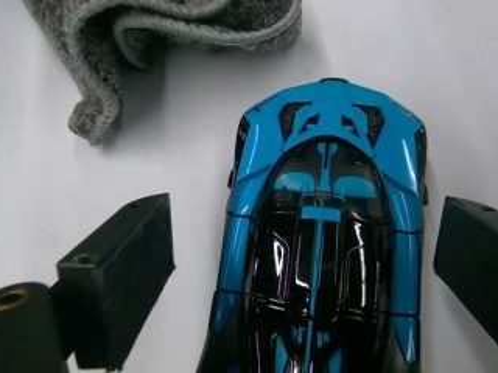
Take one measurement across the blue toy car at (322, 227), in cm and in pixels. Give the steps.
True span ≈ 6.1 cm
Edge pixels: (227, 223), (421, 232)
Span in pixels = √((421 - 227)² + (232 - 223)²) = 194 px
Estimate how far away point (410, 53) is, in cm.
15.4
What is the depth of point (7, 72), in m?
0.185
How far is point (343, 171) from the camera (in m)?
0.113
